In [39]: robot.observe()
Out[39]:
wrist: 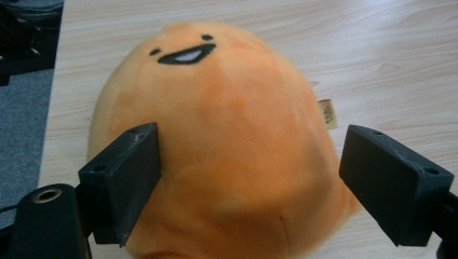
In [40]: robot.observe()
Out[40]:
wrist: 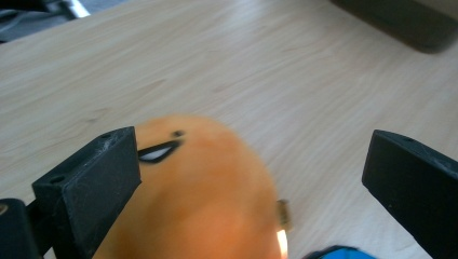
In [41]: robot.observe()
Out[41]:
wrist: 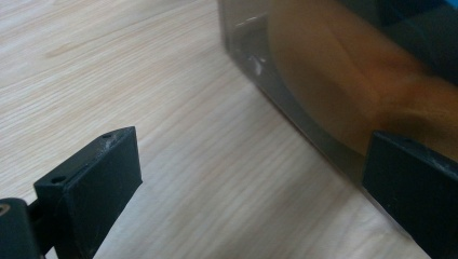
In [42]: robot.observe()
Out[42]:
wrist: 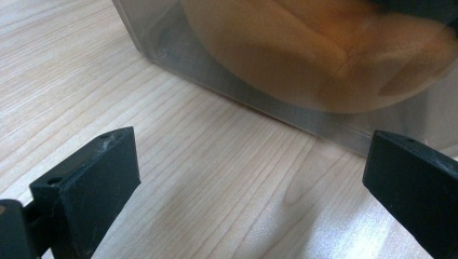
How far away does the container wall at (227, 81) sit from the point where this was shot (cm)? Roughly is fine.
12 cm.
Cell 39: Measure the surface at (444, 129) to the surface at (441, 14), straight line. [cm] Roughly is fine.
15 cm.
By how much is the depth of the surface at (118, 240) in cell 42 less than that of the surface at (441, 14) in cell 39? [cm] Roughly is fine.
15 cm.
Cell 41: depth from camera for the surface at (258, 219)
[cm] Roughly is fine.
13 cm.
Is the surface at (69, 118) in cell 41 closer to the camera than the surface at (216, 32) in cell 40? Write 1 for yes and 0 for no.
1
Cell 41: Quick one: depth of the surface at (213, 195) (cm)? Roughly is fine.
13 cm.
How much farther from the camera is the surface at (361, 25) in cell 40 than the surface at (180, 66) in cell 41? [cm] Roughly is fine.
18 cm.
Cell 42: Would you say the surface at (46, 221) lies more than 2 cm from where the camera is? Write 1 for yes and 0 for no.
1
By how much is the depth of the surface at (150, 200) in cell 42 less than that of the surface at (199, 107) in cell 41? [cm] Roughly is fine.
4 cm.
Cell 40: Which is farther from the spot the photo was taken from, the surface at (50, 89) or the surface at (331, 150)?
The surface at (50, 89).
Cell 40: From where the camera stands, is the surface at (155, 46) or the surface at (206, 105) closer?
The surface at (206, 105).
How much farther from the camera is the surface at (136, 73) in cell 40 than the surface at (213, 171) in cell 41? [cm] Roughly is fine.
15 cm.
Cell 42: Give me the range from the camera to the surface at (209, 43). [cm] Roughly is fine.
10 cm.
